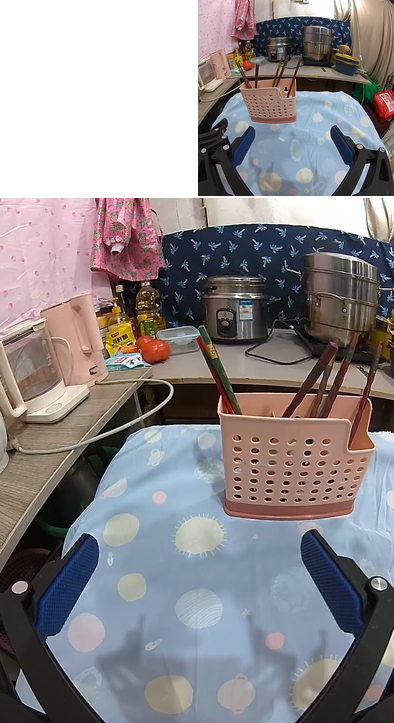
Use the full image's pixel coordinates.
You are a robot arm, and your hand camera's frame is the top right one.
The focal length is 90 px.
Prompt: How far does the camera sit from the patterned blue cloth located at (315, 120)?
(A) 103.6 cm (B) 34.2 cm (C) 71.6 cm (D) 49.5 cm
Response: B

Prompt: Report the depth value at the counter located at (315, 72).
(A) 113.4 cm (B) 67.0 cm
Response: B

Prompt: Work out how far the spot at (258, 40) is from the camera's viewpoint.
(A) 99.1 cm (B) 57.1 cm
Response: A

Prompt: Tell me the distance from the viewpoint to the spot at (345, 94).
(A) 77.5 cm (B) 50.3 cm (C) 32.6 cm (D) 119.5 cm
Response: B

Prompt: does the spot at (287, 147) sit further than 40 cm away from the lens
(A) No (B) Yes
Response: A

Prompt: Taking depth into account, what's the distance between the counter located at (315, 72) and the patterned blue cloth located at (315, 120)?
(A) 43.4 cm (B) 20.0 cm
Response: A

